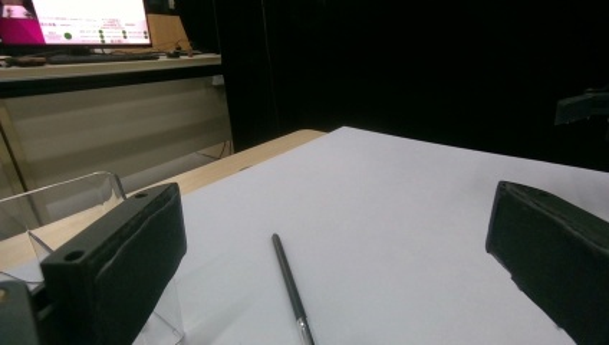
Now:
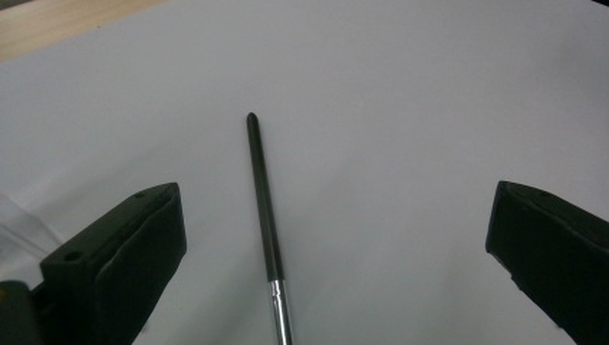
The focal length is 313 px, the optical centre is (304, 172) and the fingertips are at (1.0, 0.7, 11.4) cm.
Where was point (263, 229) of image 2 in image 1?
[289, 293]
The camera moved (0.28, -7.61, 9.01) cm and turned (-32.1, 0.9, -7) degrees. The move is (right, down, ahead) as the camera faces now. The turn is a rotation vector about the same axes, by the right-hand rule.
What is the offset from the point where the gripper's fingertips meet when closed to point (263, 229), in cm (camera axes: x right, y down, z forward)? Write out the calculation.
Match in image 1: (289, 293)
Lens distortion: small
Without the rotation = (289, 293) rotated by (32.1, -0.9, 7) degrees = (281, 109)
Disparity in y = 109 - 229 = -120 px
Pixels from centre = 109 - 172 = -63 px
Depth = (focal length · move down - pixels from centre · move ahead) / disparity = (313 · (-7.61) - (-63) · 9.01) / (-120) = (-2381.93 - (-567.63)) / (-120) = -1814.3 / (-120) = 15.1 cm
Right of the camera = (x - centre x) · depth / focal length = (263 - 304) · 15.1 / 313 = -2.0 cm
Down from the camera = (y - centre y) · depth / focal length = (229 - 172) · 15.1 / 313 = 2.7 cm
From the fingertips = (right, down, depth) - fingertips = (-2.0, 2.7, 15.1) - (1.0, 0.7, 11.4) = (-3.0, 2.0, 3.7) cm
Is that point where the fingertips would close? no
